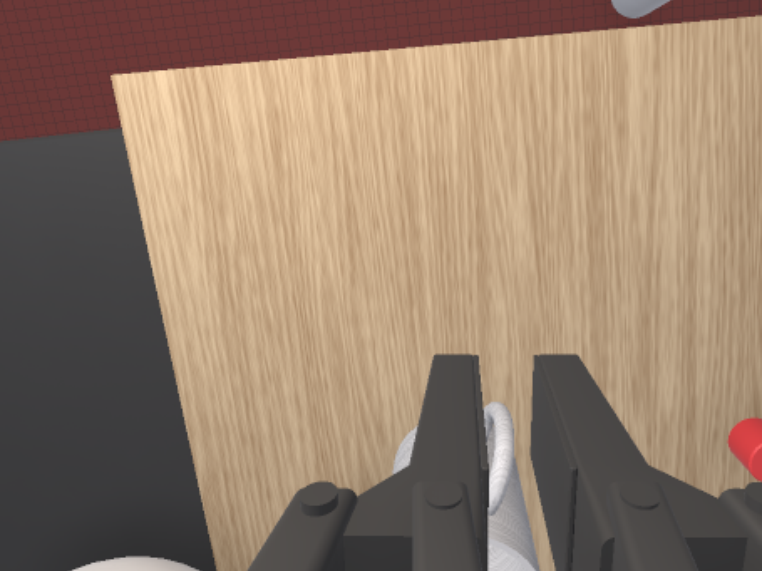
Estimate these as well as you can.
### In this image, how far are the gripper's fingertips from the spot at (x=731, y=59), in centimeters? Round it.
29 cm

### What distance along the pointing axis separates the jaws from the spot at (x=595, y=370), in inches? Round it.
9 in

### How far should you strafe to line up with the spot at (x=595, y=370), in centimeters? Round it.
right 8 cm

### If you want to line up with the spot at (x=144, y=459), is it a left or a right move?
left

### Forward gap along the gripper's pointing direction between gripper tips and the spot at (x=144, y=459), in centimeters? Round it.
21 cm

